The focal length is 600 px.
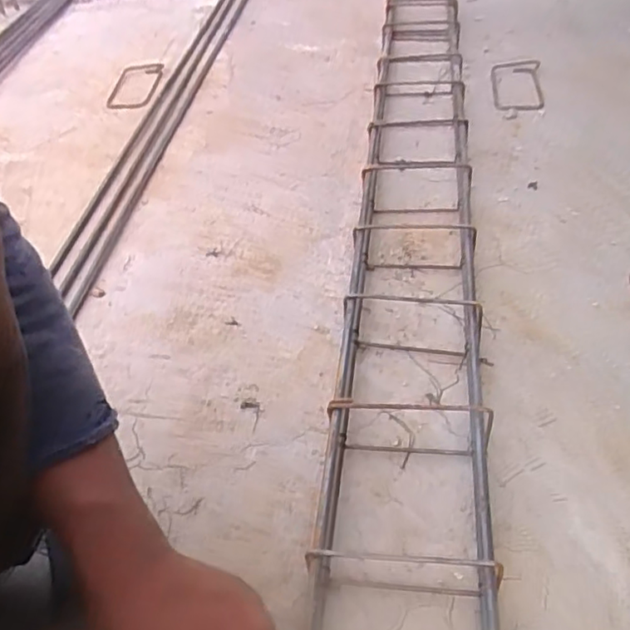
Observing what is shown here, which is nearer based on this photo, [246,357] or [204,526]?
[204,526]

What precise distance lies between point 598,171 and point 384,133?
353 millimetres

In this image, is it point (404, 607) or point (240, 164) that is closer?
point (404, 607)

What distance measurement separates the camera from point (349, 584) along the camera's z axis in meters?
0.482

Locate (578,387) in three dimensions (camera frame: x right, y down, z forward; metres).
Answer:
(0.273, 0.075, 0.612)

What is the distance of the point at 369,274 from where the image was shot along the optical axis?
0.768m

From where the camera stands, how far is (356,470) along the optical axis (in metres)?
0.566

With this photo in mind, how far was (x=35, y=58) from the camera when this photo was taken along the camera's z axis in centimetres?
143.7

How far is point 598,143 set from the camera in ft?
3.187

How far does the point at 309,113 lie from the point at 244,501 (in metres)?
0.773

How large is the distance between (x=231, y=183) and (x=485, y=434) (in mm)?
607

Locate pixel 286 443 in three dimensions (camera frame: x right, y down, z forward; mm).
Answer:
(-29, 129, 600)

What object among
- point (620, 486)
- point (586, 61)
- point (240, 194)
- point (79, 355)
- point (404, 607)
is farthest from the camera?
point (586, 61)

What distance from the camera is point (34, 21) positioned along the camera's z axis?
1.612 meters

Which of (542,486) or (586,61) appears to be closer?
(542,486)

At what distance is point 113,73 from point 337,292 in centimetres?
85.2

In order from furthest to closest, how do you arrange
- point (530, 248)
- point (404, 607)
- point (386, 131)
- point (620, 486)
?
point (386, 131) → point (530, 248) → point (620, 486) → point (404, 607)

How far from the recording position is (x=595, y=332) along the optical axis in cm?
66.7

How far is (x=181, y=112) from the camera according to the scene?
1.128m

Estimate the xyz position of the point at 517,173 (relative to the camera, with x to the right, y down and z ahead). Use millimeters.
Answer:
(302, -211, 906)

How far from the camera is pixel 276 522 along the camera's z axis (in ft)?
1.758

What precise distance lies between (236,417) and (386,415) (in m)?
0.156

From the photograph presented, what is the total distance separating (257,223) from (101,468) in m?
0.590
